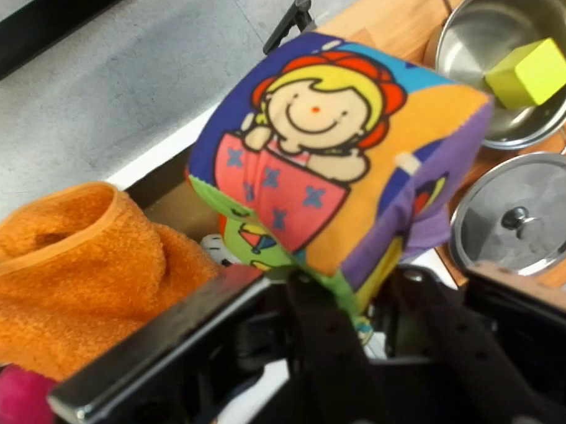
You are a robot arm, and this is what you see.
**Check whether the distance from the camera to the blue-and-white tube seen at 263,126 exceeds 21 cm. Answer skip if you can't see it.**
skip

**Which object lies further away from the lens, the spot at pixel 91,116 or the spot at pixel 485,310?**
the spot at pixel 91,116

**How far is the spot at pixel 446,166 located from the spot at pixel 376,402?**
about 6.9 cm

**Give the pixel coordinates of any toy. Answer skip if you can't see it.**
322,131

